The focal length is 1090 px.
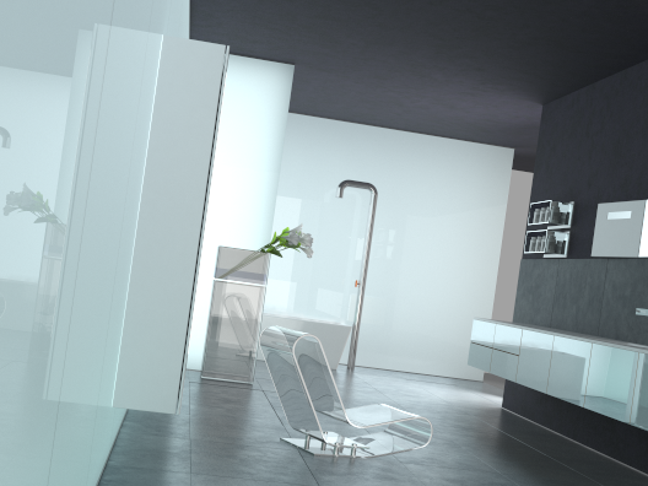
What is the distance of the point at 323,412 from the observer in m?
8.32

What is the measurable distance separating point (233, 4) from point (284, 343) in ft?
13.5

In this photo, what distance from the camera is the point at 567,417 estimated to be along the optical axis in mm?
11099

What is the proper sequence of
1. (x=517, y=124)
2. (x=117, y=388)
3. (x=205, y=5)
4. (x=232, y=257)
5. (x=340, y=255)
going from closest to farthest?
(x=117, y=388) → (x=205, y=5) → (x=232, y=257) → (x=517, y=124) → (x=340, y=255)

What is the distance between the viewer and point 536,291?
12.6 metres

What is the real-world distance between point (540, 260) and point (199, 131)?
6.99m

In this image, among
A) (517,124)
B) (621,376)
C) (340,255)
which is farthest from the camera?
(340,255)

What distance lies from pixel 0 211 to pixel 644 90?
9.35m

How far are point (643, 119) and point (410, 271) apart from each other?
726 centimetres

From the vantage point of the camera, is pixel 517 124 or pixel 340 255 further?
pixel 340 255

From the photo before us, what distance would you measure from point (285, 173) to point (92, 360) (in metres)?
12.6

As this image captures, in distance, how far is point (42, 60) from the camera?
82.1 inches

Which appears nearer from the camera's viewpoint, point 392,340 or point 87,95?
point 87,95

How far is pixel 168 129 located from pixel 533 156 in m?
12.4

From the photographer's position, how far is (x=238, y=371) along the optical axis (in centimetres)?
1218

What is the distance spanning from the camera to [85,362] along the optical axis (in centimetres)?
405

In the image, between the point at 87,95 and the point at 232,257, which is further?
the point at 232,257

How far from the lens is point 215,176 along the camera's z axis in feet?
42.6

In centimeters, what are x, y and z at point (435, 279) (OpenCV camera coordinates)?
(176, 58, 1720)

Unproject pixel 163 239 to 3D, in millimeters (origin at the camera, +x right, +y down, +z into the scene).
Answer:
(-945, -16, 6478)

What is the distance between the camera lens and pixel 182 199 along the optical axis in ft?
21.3

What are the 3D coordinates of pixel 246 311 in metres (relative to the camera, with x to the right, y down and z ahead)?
(-0.87, 0.76, 12.20)

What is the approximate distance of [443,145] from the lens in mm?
17249
